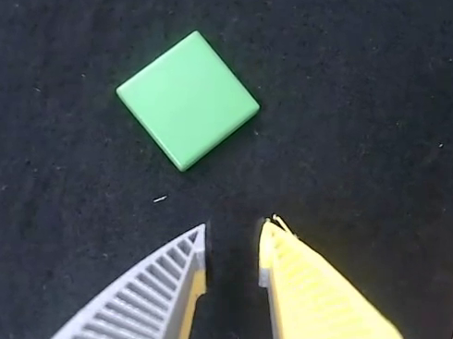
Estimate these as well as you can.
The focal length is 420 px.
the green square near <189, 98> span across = 1.4in
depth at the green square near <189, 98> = 5.6in
